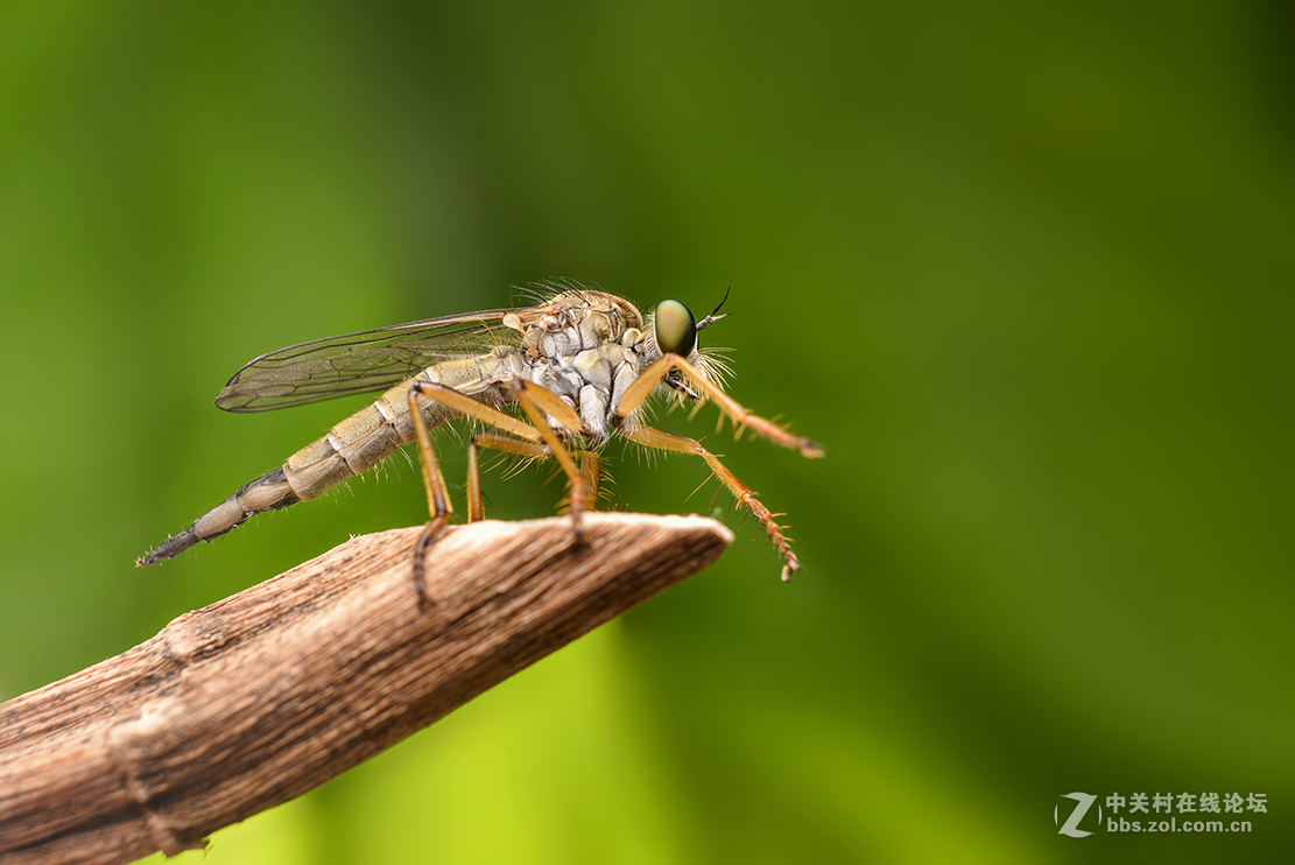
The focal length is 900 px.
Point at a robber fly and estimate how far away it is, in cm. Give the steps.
Position in the image: (486, 375)
Opposite edges: (139, 562), (813, 443)
Size in the image = √((813 − 139)² + (562 − 443)²) = 684 px
Real size ≈ 2.0 cm
Depth = focal length × real size ÷ size in the image = 900 × 2.0 ÷ 684 = 2.6 cm
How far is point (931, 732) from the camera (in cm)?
2.5
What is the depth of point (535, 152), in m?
0.033
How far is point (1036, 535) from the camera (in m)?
0.025
